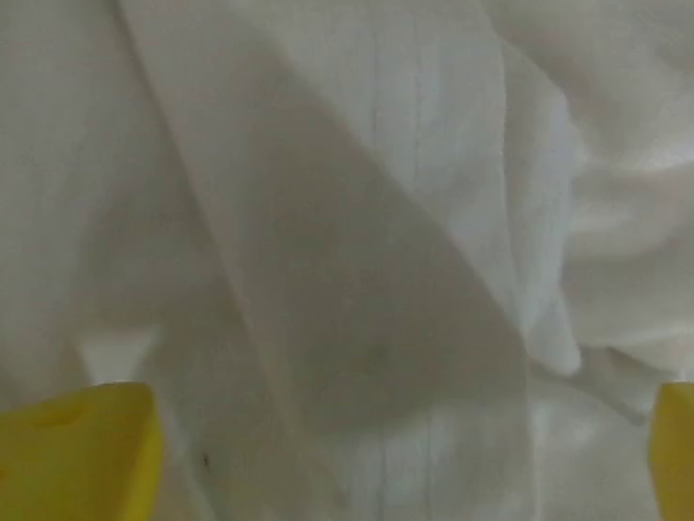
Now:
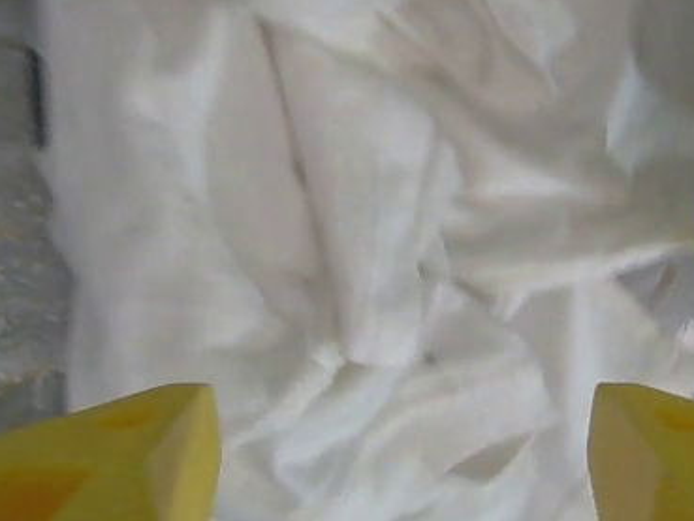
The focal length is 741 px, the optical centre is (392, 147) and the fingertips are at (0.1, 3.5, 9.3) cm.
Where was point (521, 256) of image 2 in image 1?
out of view
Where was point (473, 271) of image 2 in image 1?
[623, 332]
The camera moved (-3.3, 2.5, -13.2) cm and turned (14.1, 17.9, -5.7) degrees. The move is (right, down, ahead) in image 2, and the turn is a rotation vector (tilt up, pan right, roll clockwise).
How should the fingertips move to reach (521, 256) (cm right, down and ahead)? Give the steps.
Match in image 1: out of view, so can't triangulate
Estimated depth ≈ 26.1 cm
Right of the camera = (x − centre x) × depth ÷ focal length = (521 − 392) × 26.1 ÷ 741 = 4.5 cm
Down from the camera = (y − centre y) × depth ÷ focal length = (256 − 147) × 26.1 ÷ 741 = 3.8 cm
From the fingertips = (right, down, depth) − fingertips = (4.5, 3.8, 26.1) − (0.1, 3.5, 9.3) = (4.4, 0.3, 16.8) cm
Between the fingers? no
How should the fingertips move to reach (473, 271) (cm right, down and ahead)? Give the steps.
Match in image 1: (623, 332)
Lens distortion: small
Corrected for the turn = (623, 332) rotated by (-14.1, -17.9, 5.7) degrees = (364, 543)
Shift in y = 543 − 271 = 272 px
Pixels from centre = 543 − 147 = 396 px
Depth = (focal length × move down − pixels from centre × move ahead) ÷ shift = (741 × 2.5 − 396 × (-13.2)) ÷ 272 = (1852.5 − (-5227.2)) ÷ 272 = 7079.7 ÷ 272 = 26.0 cm
Right of the camera = (x − centre x) × depth ÷ focal length = (473 − 392) × 26.0 ÷ 741 = 2.8 cm
Down from the camera = (y − centre y) × depth ÷ focal length = (271 − 147) × 26.0 ÷ 741 = 4.4 cm
From the fingertips = (right, down, depth) − fingertips = (2.8, 4.4, 26.0) − (0.1, 3.5, 9.3) = (2.7, 0.9, 16.7) cm
Between the fingers? no
